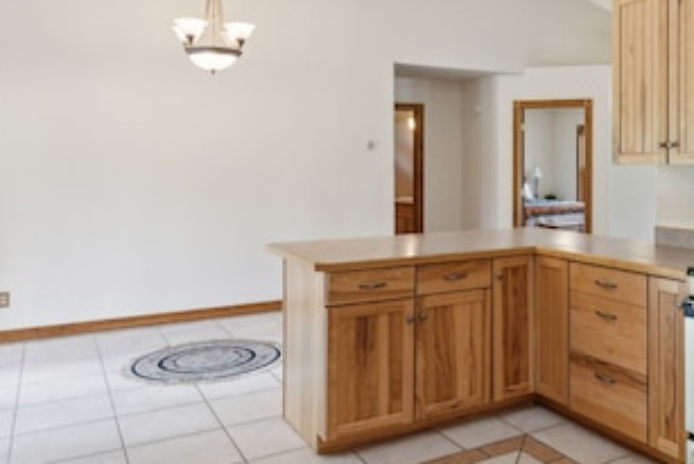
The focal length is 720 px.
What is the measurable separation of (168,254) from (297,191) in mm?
1164

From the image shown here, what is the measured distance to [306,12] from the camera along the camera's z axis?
6306 mm

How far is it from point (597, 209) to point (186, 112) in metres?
4.10

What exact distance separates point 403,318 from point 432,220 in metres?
4.95

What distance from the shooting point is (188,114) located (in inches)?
238

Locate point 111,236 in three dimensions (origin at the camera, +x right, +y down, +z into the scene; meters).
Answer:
(-1.76, 0.01, 5.96)

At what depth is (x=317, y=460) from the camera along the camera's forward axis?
330cm

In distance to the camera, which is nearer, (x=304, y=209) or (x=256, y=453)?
(x=256, y=453)

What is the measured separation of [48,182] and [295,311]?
9.79 ft

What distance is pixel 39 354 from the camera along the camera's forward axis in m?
5.40

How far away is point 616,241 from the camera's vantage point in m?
3.72

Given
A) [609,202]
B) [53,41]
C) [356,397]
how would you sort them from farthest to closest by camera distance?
[609,202]
[53,41]
[356,397]

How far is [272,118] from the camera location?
20.7ft

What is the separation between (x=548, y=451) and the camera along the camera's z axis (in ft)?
10.5

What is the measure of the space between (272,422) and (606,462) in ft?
5.48

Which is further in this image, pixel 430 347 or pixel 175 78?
pixel 175 78

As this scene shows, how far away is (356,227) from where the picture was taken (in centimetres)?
671

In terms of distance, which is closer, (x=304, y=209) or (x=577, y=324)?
(x=577, y=324)

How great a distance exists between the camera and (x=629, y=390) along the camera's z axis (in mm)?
3038

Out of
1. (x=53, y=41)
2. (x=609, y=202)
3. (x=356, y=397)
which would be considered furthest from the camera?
(x=609, y=202)

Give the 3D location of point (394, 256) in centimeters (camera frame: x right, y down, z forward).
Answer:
(23, 11, 323)

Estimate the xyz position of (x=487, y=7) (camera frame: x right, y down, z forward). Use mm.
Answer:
(1443, -2304, 7072)

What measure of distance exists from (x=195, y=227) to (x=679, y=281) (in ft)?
14.1
